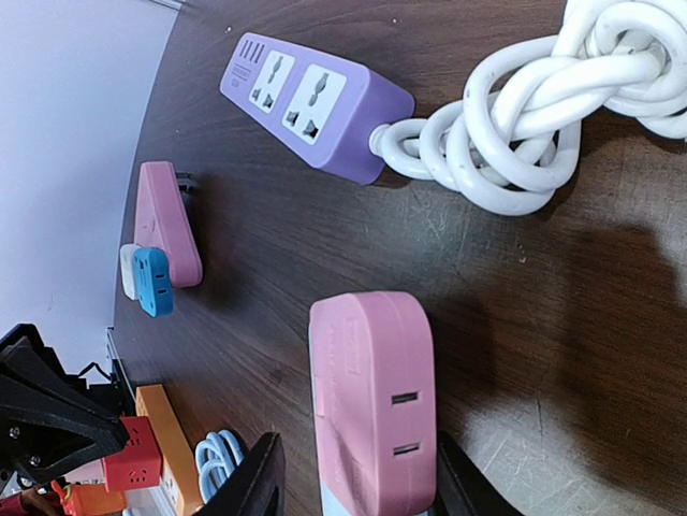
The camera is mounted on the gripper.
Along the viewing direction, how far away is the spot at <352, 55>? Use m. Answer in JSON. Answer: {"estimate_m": 0.186}
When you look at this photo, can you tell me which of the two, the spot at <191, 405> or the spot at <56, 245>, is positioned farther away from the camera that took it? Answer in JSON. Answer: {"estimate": "spot at <56, 245>"}
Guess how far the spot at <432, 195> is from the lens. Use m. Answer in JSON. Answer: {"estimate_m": 0.145}
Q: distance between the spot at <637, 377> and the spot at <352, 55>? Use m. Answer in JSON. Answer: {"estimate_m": 0.202}
